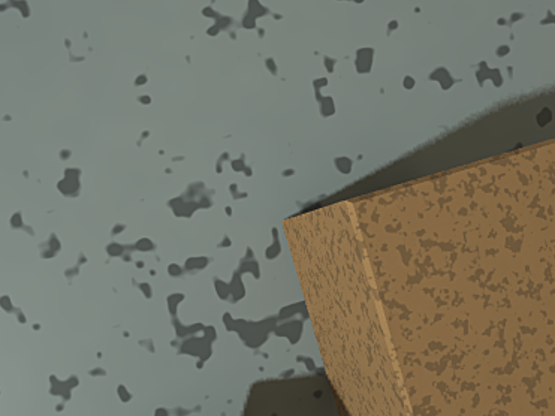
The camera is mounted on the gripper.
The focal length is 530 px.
i need the depth for the box @ (x=491, y=385)
Answer:
8.4 centimeters
i need the depth for the spot at (x=470, y=44)
Answer:
15.4 centimeters
i need the depth for the spot at (x=184, y=47)
Answer:
14.1 centimeters
i need the depth for the spot at (x=150, y=288)
Answer:
13.4 centimeters
i need the depth for the spot at (x=331, y=198)
Answer:
14.4 centimeters
